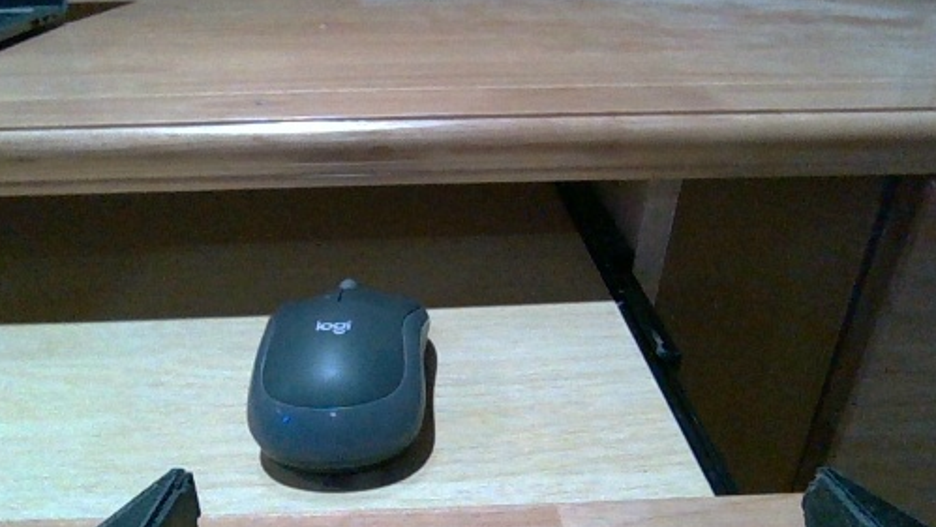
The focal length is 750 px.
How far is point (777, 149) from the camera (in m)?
0.291
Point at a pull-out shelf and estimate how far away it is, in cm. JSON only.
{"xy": [23, 417], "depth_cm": 26.2}
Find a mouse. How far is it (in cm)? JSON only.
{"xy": [342, 381], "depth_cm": 22.6}
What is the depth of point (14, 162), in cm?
28.1
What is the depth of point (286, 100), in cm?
31.4
